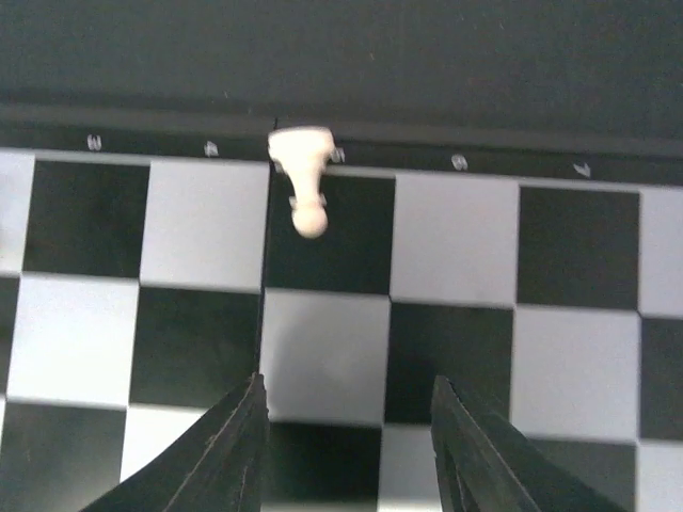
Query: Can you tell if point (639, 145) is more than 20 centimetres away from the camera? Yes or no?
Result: No
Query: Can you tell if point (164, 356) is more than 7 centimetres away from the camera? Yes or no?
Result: Yes
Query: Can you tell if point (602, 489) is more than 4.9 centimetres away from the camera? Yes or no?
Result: Yes
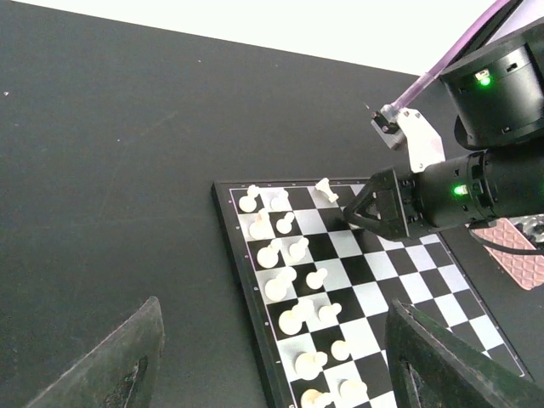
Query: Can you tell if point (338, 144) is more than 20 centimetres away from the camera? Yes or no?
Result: Yes
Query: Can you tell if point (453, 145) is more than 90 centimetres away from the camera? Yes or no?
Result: No
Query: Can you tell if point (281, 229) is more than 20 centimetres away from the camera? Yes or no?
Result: Yes
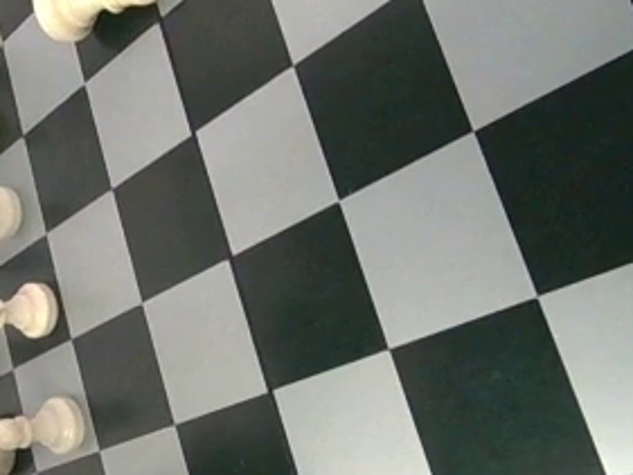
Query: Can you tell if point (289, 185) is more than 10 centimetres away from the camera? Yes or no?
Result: Yes
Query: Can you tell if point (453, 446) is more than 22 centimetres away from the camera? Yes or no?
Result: No
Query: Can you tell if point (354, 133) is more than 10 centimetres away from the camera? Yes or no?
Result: Yes
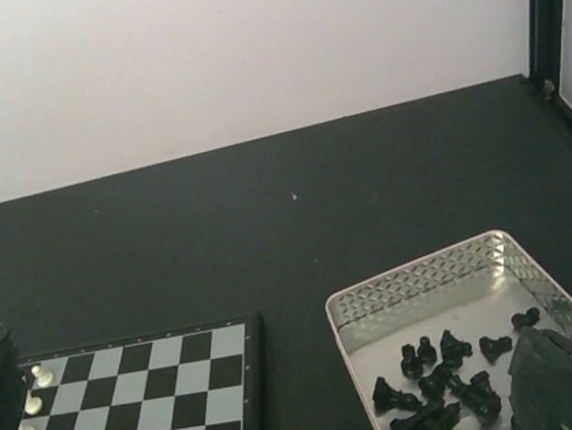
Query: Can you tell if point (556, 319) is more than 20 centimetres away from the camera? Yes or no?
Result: Yes
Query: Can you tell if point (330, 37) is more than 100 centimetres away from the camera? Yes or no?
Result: No
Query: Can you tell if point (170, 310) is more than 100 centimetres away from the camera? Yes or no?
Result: No
